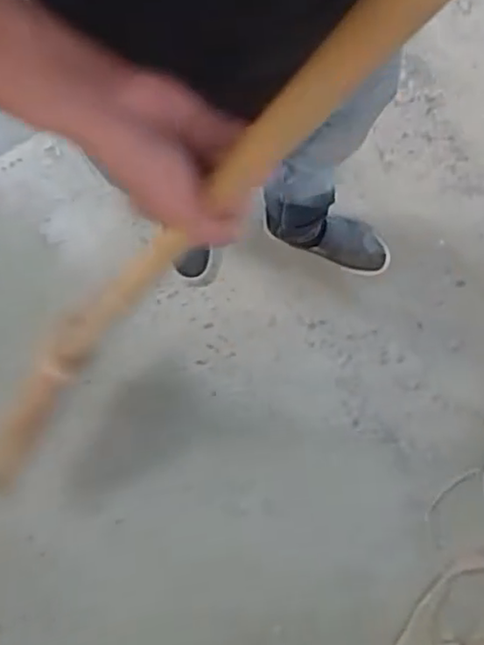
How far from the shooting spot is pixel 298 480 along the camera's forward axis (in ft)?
4.10

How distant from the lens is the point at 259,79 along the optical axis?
0.39 m

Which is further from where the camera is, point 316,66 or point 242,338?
point 242,338

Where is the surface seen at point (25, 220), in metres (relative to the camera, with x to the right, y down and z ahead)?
(-0.437, -0.215, 1.357)

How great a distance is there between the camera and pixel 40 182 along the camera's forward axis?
136.0 centimetres

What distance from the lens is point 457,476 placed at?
1197 mm

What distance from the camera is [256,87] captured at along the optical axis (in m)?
0.39

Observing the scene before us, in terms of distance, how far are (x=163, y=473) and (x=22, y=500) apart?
10.35 inches

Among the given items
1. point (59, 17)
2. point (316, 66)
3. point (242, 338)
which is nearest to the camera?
point (316, 66)

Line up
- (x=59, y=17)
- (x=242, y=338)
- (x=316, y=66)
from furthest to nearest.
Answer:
(x=242, y=338) > (x=59, y=17) > (x=316, y=66)

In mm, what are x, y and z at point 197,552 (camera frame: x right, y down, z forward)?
(-76, 416, 1250)

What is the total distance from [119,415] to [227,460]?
22.6cm

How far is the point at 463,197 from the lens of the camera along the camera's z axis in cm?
126.3

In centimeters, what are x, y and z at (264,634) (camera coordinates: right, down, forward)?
(4.6, 54.4, 120.7)

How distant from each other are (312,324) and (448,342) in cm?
26.7

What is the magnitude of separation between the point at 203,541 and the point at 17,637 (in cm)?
35.3

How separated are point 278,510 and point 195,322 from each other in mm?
390

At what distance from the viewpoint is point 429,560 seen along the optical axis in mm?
1186

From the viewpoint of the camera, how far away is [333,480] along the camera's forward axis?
4.076 feet

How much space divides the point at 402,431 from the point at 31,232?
0.84 m

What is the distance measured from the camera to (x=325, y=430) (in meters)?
1.25

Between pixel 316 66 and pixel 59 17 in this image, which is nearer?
pixel 316 66

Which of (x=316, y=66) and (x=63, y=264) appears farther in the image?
(x=63, y=264)
